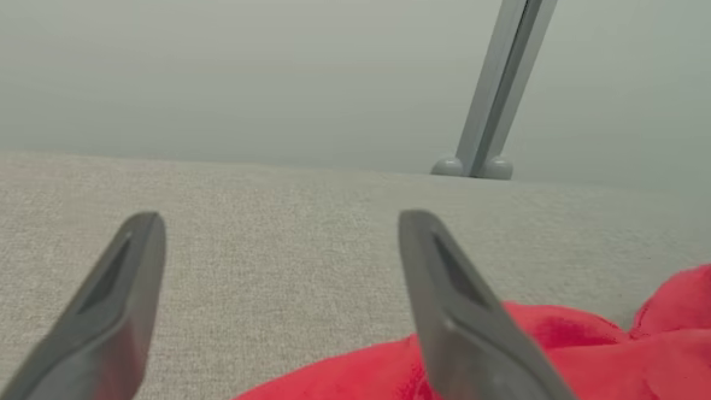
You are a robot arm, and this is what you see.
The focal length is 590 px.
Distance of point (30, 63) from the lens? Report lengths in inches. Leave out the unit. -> 24.4
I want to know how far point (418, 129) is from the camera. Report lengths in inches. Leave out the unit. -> 29.8
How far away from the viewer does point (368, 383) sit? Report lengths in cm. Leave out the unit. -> 23.8
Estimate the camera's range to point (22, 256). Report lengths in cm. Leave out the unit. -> 28.9
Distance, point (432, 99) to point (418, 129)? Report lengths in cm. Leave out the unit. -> 4.2
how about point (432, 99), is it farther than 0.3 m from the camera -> yep
